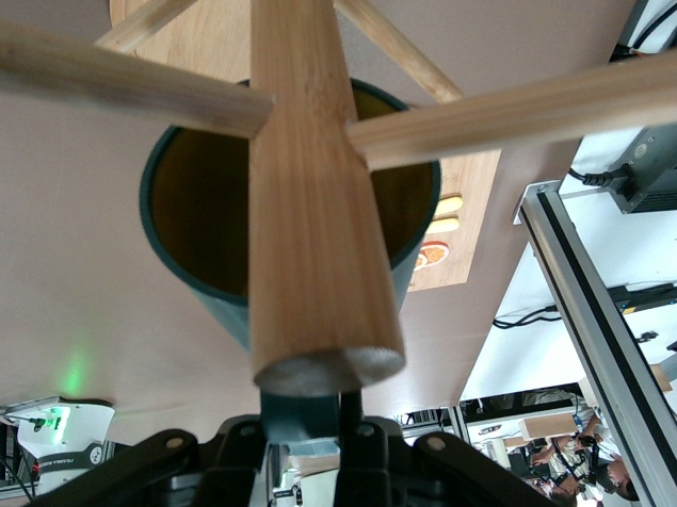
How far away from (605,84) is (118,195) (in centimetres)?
45.9

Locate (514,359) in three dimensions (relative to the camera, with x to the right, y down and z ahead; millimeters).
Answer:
(492, 297, 1143)

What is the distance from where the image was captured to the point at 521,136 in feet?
0.22

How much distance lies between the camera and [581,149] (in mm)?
467

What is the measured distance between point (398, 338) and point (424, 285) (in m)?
0.61

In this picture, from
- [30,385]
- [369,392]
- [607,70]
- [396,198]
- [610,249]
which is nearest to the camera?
[607,70]

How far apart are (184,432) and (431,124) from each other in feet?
0.34

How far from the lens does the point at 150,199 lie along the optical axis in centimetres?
10.4

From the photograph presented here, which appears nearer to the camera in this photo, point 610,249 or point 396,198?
point 396,198

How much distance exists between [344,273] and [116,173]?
1.362 ft

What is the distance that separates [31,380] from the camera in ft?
2.73

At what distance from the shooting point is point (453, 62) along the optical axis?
13.63 inches

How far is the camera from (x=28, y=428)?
0.96 m

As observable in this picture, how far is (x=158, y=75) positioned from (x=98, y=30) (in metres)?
0.29

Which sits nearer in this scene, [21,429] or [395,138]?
[395,138]

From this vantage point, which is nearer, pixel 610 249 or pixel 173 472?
pixel 173 472

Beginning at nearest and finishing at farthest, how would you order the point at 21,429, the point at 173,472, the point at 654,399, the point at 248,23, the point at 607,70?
the point at 607,70 < the point at 173,472 < the point at 248,23 < the point at 654,399 < the point at 21,429

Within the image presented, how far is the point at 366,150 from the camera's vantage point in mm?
77

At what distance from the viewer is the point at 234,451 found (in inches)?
4.23

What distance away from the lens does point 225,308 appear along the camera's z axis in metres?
0.09

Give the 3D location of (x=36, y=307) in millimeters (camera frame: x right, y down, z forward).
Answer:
(-440, 79, 600)

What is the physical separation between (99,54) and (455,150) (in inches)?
2.31

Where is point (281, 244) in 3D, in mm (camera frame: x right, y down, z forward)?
(-9, -1, 64)
